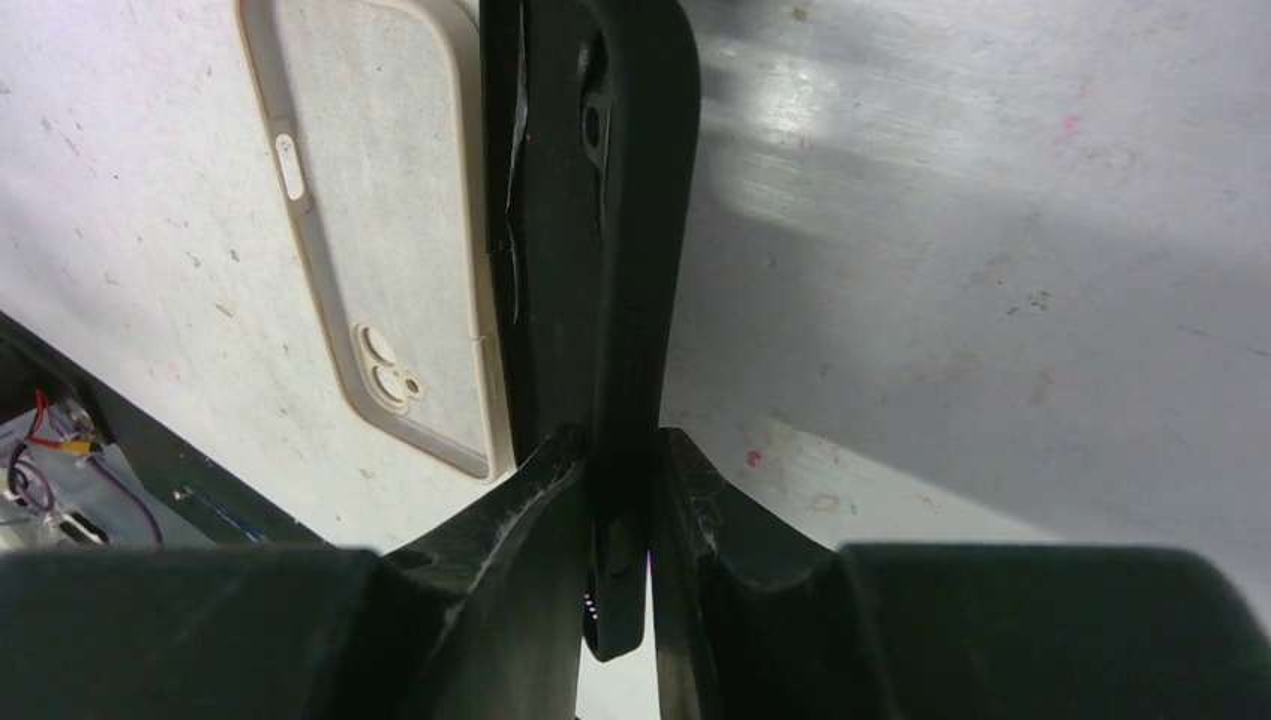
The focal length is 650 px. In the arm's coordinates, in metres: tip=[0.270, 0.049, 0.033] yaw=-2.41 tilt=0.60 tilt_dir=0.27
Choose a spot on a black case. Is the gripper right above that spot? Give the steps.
Black case: pixel (621, 227)
Going straight down, the gripper lands at: (670, 381)
Gap right in the image ~ 0.011 m (measured in the arm's xy plane; from this camera angle, the point appears left of the landing spot)
Gap up in the image ~ 0.060 m
Image right, in the arm's axes = (cos(yaw), sin(yaw)) = (cos(-2.41), sin(-2.41)) = (-0.744, -0.668)
Image up, in the arm's axes = (-sin(yaw), cos(yaw)) = (0.668, -0.744)
Move = gap right * image right + gap up * image up = 0.011 * (-0.744, -0.668) + 0.060 * (0.668, -0.744) = (0.032, -0.052) m
New position = tip + move = (0.270, 0.049) + (0.032, -0.052) = (0.302, -0.003) m
Distance to move = sqrt(0.032**2 + (-0.052)**2) = 0.061 m
Lined up (within 0.02 m)? 0.061 >= 0.02, so no
